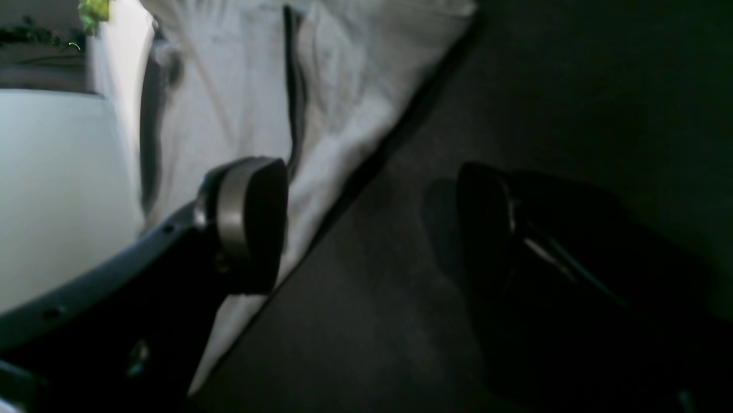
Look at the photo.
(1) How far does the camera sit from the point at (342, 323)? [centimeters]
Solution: 20.5 cm
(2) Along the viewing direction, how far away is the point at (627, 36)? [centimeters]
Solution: 9.4 cm
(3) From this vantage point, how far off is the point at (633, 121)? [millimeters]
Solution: 94 mm
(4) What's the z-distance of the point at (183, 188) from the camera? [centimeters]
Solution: 46.2 cm
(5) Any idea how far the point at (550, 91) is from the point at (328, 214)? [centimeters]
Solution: 14.1 cm
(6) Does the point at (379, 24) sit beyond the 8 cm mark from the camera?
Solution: yes
